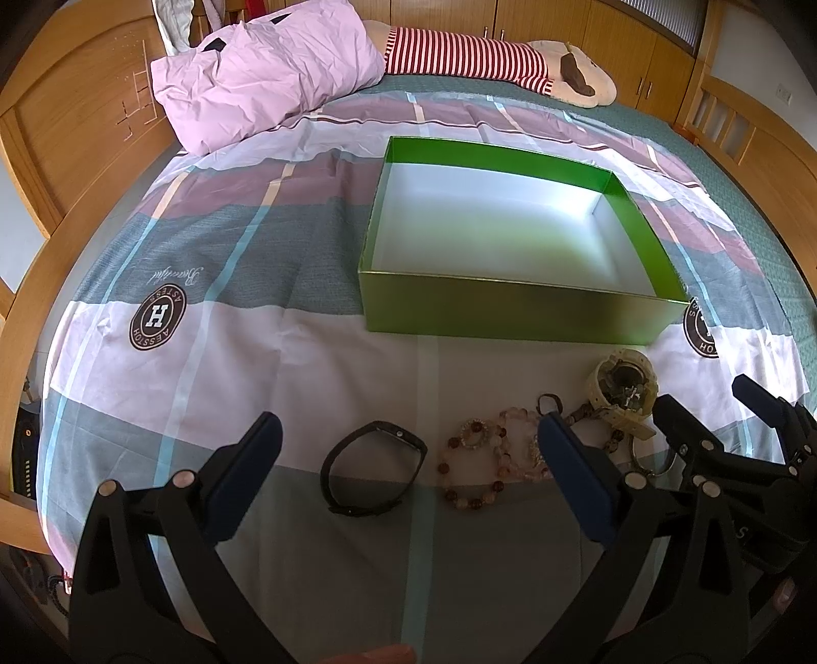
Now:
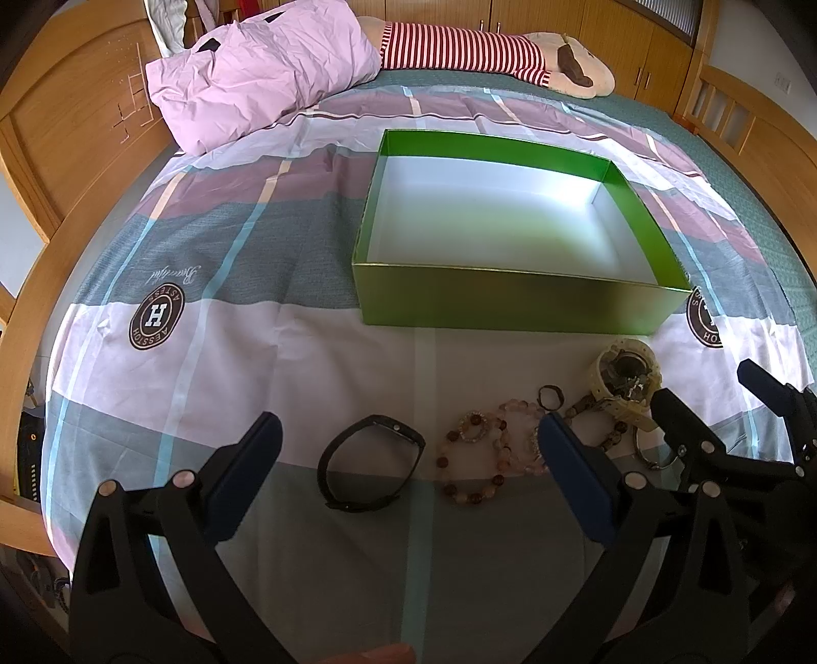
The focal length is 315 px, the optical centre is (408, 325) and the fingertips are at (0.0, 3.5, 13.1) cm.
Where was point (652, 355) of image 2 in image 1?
[649, 365]
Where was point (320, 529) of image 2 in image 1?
[322, 534]
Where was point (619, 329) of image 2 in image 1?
[617, 339]
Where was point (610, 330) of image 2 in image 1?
[609, 340]
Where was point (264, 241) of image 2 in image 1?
[268, 244]
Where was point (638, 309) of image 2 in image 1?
[636, 319]
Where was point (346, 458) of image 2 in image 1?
[349, 463]
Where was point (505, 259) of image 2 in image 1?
[508, 269]
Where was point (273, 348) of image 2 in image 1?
[276, 352]
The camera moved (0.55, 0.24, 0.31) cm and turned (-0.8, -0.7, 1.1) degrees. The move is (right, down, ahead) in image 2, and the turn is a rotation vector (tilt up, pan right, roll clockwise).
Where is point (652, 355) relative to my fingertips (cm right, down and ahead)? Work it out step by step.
Match in image 1: (649, 365)
Lens distortion: too large to triangulate
Estimated depth ≈ 19.4 cm
Right of the camera ≈ 19.4 cm
Down from the camera ≈ 2.4 cm
From the fingertips = (right, down, depth) − fingertips = (19.4, 2.4, 19.4) − (0.0, 3.5, 13.1) = (19.4, -1.1, 6.3) cm
If I closed now, would that point be between the fingertips? no
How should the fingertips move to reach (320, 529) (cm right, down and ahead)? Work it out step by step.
Match in image 1: (322, 534)
Lens distortion: too large to triangulate
Estimated depth ≈ 16.6 cm
Right of the camera ≈ -5.7 cm
Down from the camera ≈ 13.2 cm
From the fingertips = (right, down, depth) − fingertips = (-5.7, 13.2, 16.6) − (0.0, 3.5, 13.1) = (-5.7, 9.7, 3.5) cm
If I closed now, would that point be between the fingertips? no
